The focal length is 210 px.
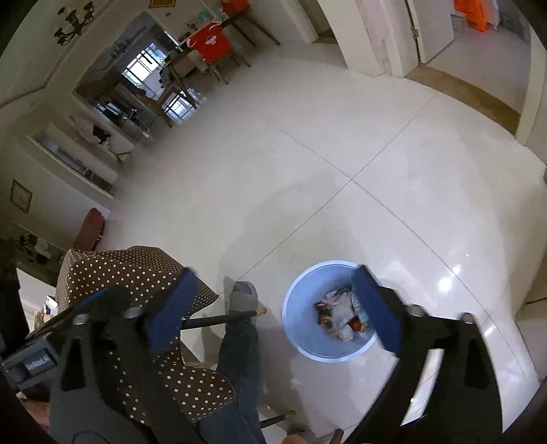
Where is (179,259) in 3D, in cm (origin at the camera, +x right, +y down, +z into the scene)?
(-61.1, 30.4, 126.3)

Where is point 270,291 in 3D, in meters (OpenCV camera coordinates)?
(-0.012, 0.339, 0.866)

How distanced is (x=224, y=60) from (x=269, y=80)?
71.78 inches

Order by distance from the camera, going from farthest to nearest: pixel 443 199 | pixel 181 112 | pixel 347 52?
pixel 181 112 → pixel 347 52 → pixel 443 199

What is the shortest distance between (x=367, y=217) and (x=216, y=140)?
1.420 m

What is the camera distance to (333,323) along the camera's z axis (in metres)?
0.601

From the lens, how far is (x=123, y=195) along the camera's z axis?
8.636ft

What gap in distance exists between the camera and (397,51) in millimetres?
877

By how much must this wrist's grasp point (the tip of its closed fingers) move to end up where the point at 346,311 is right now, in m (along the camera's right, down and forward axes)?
(0.231, 0.281, 0.471)

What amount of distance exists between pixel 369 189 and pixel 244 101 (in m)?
1.569

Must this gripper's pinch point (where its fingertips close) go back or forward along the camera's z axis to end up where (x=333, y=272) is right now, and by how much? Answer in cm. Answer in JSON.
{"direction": "forward", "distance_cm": 44.3}

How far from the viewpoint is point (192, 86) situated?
3386 mm

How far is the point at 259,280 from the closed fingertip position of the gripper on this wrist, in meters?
0.837

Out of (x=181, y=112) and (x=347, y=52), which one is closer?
(x=347, y=52)

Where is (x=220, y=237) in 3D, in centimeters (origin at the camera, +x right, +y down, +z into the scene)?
(-30.0, 14.1, 116.1)

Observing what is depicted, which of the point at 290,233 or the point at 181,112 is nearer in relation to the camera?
the point at 290,233

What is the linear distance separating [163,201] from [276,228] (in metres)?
1.254

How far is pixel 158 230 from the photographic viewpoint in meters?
1.574

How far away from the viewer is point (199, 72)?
3.536 metres

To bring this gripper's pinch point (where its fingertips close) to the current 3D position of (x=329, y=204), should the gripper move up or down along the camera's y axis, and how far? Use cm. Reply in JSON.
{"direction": "up", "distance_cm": 7.4}

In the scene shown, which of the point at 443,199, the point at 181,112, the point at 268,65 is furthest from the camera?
the point at 181,112

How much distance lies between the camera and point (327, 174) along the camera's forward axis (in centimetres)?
99.5

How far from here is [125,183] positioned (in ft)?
9.347

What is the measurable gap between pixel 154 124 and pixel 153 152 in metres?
1.437

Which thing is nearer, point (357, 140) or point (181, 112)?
point (357, 140)

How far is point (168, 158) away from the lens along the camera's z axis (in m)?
2.145

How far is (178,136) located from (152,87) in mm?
3022
